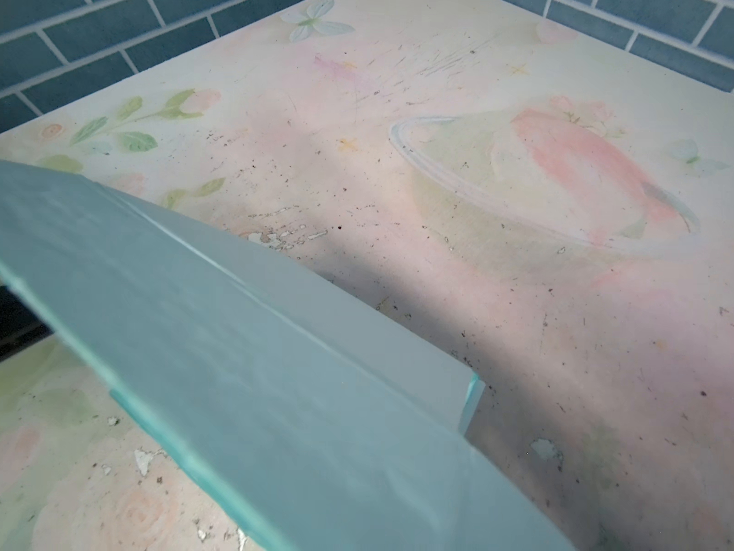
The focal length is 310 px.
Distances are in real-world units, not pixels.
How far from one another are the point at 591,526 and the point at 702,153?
324 mm

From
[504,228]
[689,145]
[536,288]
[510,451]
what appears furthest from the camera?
[689,145]

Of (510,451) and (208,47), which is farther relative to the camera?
(208,47)

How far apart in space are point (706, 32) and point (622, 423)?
0.425 meters

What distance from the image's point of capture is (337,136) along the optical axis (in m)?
0.329

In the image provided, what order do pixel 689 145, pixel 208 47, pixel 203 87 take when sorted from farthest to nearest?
1. pixel 208 47
2. pixel 203 87
3. pixel 689 145

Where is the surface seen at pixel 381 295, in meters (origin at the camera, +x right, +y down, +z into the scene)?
(0.012, 0.014, 0.232)

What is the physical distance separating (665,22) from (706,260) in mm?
306

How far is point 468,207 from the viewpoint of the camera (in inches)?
10.40

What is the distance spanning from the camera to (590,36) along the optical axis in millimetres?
410

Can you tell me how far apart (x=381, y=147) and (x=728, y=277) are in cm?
29.7

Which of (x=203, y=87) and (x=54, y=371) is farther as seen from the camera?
(x=203, y=87)

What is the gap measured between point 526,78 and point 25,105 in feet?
2.015

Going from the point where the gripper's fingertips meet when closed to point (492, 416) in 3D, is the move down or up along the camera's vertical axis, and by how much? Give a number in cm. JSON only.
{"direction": "down", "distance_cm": 2.7}

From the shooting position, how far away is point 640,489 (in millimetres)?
154

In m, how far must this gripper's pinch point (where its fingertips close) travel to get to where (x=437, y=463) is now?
0.024

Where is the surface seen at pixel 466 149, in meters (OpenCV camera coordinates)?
(0.099, -0.114, 0.300)

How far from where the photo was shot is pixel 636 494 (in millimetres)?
153

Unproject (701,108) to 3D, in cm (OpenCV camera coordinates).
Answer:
(34.1, -16.0, 29.6)

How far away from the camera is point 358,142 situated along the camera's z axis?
0.322 m

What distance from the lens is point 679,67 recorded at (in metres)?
0.352

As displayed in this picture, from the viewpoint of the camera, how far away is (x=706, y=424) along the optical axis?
0.540ft

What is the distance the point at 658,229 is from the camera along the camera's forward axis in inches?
9.21

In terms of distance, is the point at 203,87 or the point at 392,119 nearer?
the point at 392,119

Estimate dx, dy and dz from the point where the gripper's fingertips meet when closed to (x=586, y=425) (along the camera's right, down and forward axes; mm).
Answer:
(125, 30, 81)

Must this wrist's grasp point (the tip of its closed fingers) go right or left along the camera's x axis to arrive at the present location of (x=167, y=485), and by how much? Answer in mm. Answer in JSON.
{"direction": "left", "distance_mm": 123}

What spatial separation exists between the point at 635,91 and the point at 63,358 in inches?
22.21
